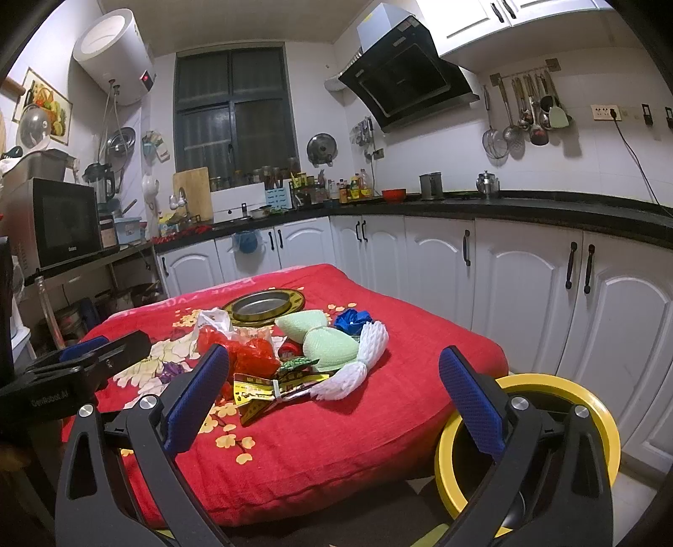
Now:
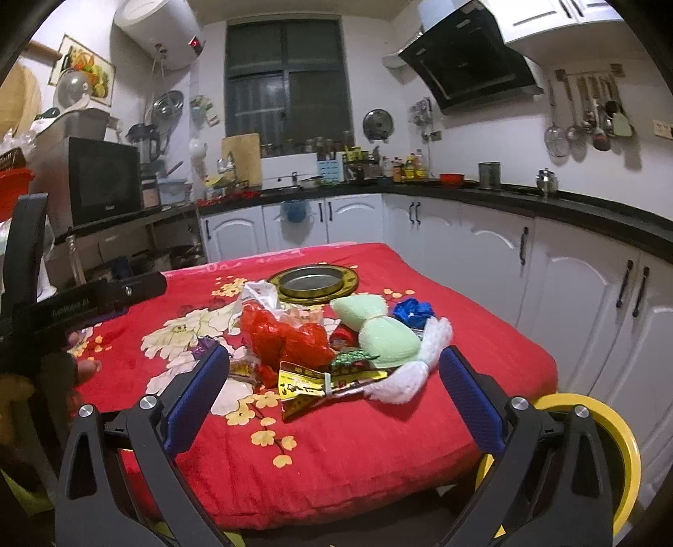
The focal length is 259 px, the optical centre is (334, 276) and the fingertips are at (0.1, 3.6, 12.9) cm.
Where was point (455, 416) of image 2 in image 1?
[398, 406]
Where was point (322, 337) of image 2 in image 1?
[267, 348]
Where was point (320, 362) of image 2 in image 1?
[268, 371]
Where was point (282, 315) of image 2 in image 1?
[233, 335]
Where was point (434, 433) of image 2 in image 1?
[379, 422]
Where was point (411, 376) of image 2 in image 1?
[348, 374]
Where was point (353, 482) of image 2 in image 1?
[308, 471]
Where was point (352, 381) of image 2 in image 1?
[298, 384]
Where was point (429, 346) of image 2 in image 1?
[366, 347]
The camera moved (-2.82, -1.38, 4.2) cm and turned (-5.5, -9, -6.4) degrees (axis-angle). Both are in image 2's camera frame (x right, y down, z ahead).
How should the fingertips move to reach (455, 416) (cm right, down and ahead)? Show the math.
In image 1: (398, 406)
Lens distortion: too large to triangulate
Depth by eye: about 21.6 cm
Right of the camera: about 12.3 cm
Down from the camera: about 14.3 cm
Offset = (right, down, depth) - fingertips = (12.3, 14.3, 21.6) - (0.1, 3.6, 12.9) = (12.2, 10.7, 8.7) cm
Would the fingertips close on that exact spot? no
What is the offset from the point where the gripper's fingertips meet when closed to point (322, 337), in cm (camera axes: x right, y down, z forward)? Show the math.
In image 1: (267, 348)
Lens distortion: too large to triangulate
Depth by eye: about 28.0 cm
Right of the camera = (x - centre x) * depth / focal length = (322 - 334) * 28.0 / 259 = -1.3 cm
Down from the camera = (y - centre y) * depth / focal length = (337 - 276) * 28.0 / 259 = 6.6 cm
Offset = (right, down, depth) - fingertips = (-1.3, 6.6, 28.0) - (0.1, 3.6, 12.9) = (-1.4, 3.0, 15.1) cm
Would the fingertips close on that exact spot? no
